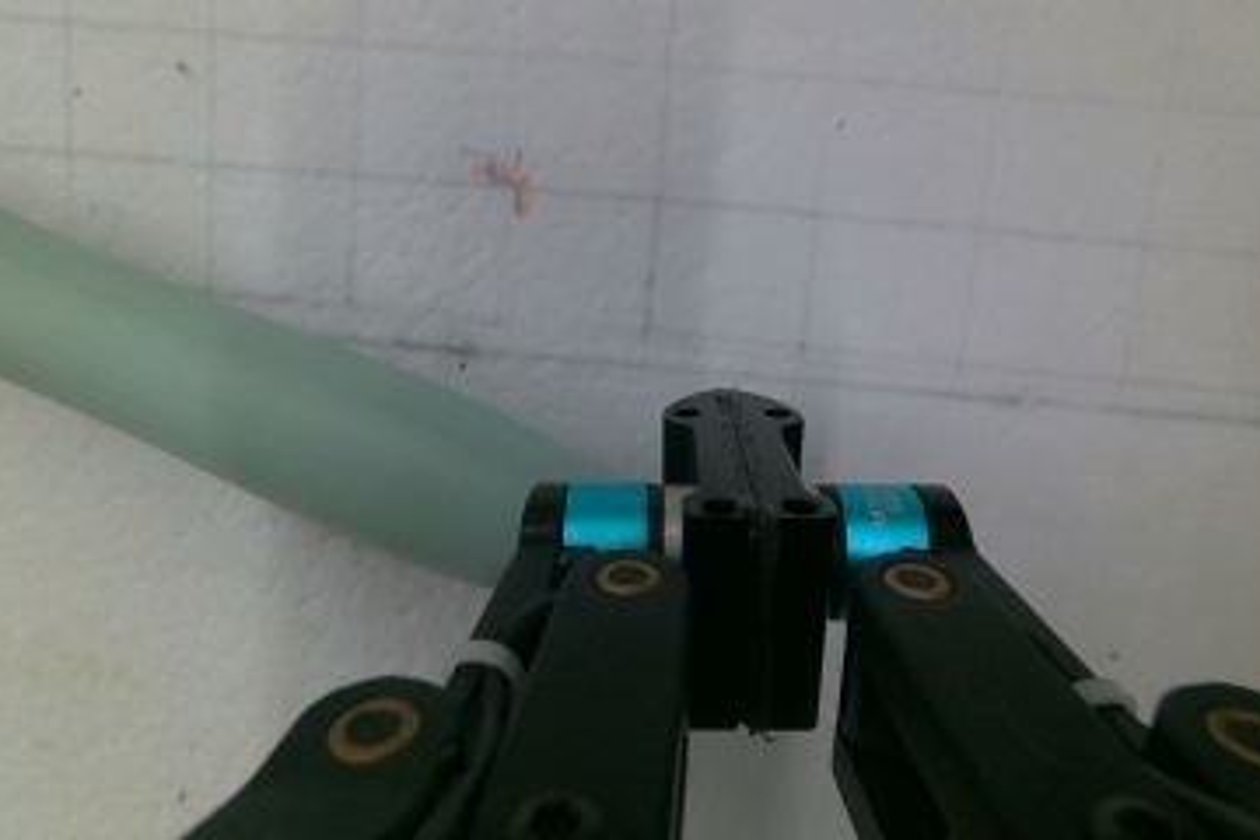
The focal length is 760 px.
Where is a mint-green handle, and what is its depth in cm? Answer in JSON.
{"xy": [390, 460], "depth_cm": 10.4}
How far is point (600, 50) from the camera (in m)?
0.113
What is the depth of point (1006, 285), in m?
0.113
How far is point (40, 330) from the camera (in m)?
0.112
